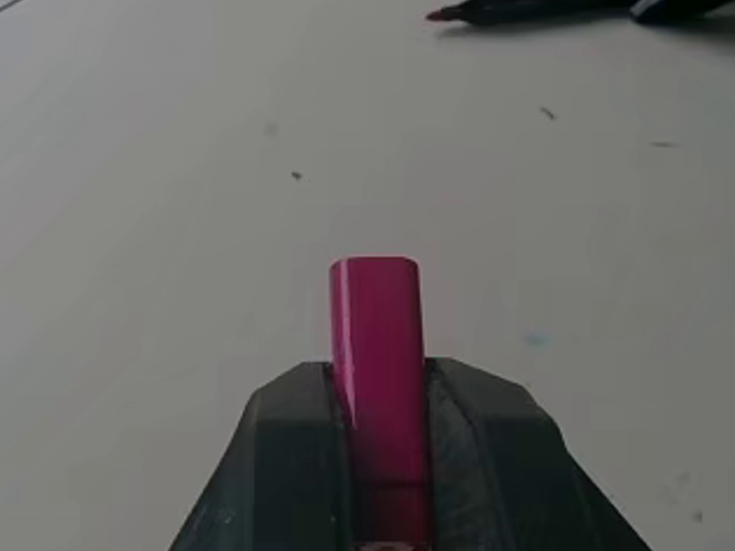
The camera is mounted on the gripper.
The straight-line distance between the cap at 376,398 and the surface at 416,342 is 8 millimetres.
The cap at 376,398 lies at roughly 94 millimetres from the camera.
As for the surface at 416,342 and the surface at 477,545, the farther away is the surface at 416,342.
Between the surface at 572,517 and the surface at 586,103, the one that lies farther from the camera is the surface at 586,103.
